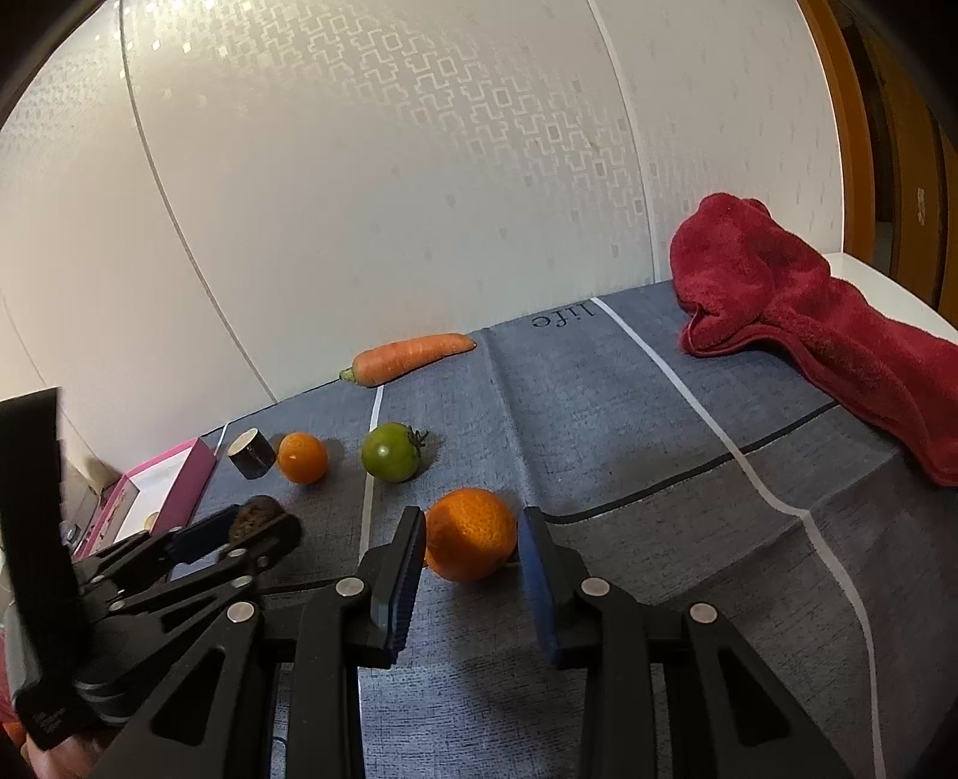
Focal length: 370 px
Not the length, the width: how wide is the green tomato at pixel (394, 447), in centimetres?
3.3
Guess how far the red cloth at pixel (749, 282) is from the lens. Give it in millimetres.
195
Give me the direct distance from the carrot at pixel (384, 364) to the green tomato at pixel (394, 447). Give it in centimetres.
11.2
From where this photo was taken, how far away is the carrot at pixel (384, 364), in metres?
0.281
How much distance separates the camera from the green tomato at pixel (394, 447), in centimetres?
19.0
